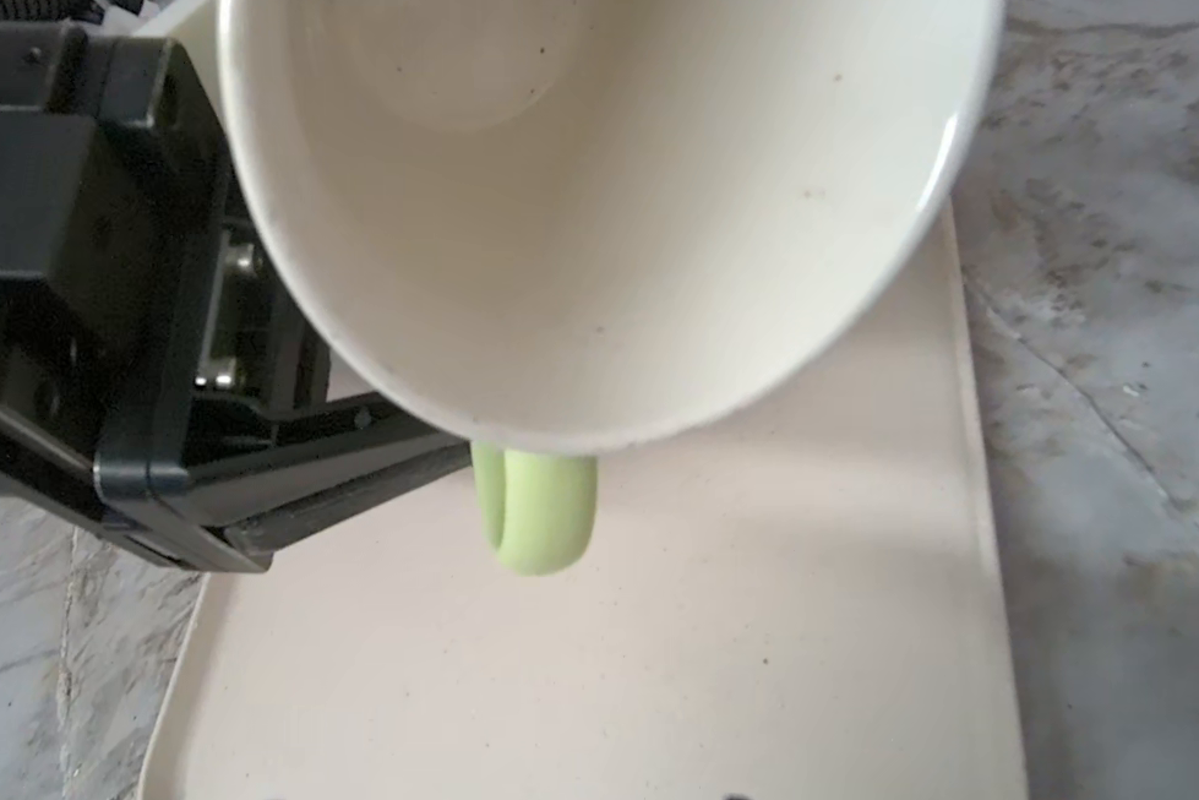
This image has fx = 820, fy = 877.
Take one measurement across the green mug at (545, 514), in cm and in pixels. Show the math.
True size ≈ 1.8 cm
Edges: (479, 505), (593, 522)
Apparent size = √((593 − 479)² + (522 − 505)²) = 115 px
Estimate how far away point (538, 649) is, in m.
0.235
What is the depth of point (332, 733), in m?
0.264
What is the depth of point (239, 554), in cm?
16.5
